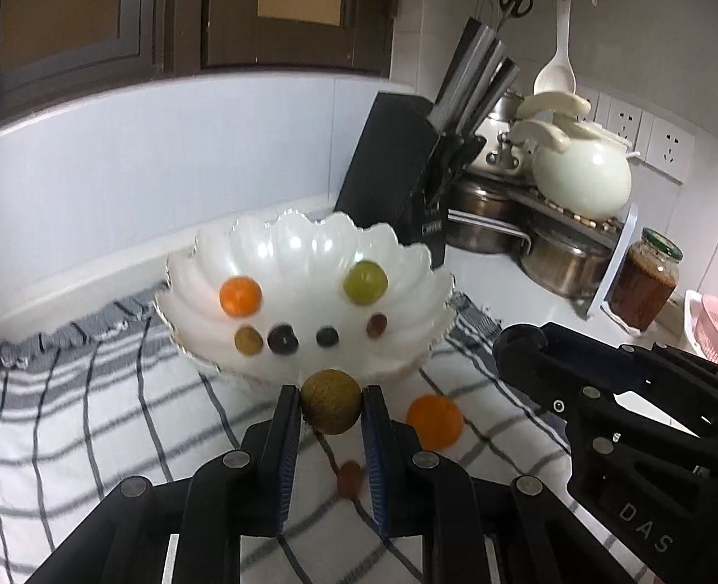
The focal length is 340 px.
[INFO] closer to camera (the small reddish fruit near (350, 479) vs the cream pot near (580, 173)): small reddish fruit
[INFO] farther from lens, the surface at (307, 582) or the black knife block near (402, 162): black knife block near (402, 162)
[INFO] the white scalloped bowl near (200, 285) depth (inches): 13.2
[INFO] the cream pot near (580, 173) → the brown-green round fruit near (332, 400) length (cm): 42.8
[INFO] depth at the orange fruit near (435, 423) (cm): 23.8
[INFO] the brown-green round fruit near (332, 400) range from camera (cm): 10.9
